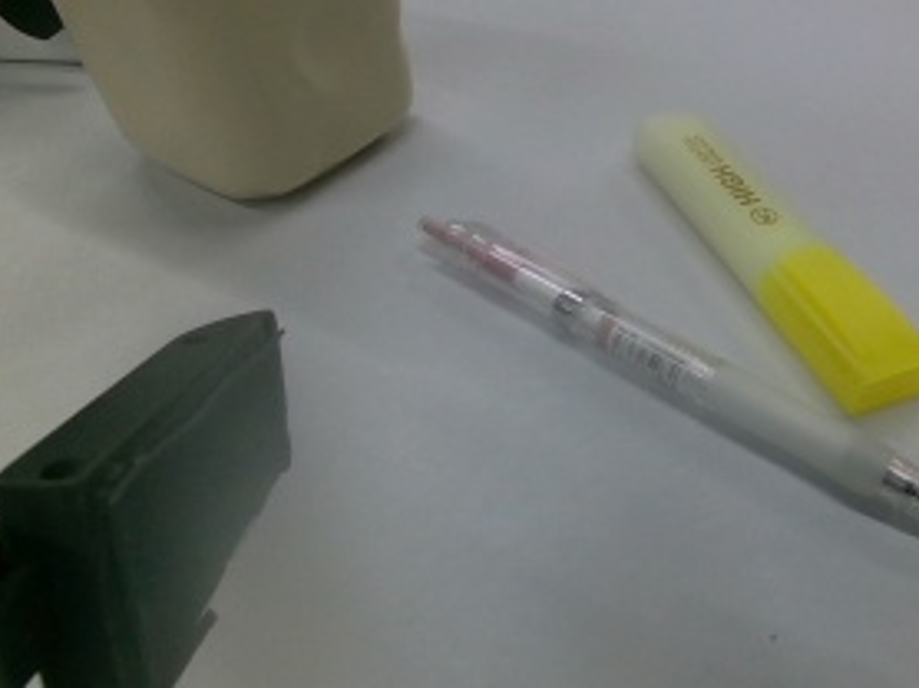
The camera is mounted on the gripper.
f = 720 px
Ignore everything else; how wide is the yellow highlighter at (785, 256)? [cm] No need to be exact. Number only. 2
Now find how far the cup at (229, 28) is from the yellow highlighter at (785, 256). [cm] No need to be exact. Number only. 15
what depth is the cup at (229, 28) at
[cm] No need to be exact. Number only. 18
